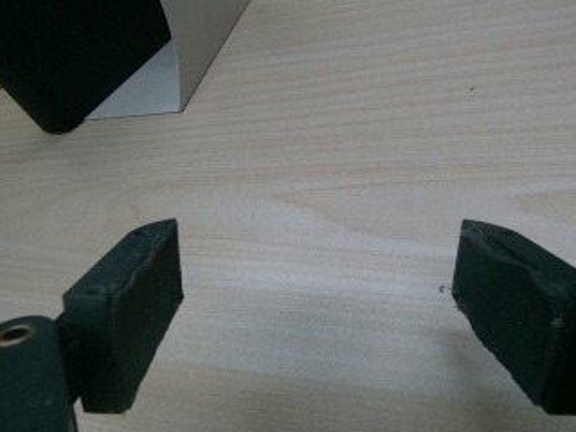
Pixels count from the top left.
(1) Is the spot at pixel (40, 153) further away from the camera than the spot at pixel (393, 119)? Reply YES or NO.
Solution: YES.
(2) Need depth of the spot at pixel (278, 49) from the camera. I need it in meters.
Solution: Looks like 0.240 m.
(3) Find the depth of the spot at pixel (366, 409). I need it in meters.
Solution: Approximately 0.103 m.
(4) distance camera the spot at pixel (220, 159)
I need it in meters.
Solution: Its depth is about 0.185 m.
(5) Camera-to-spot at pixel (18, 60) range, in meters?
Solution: I'd say 0.205 m.
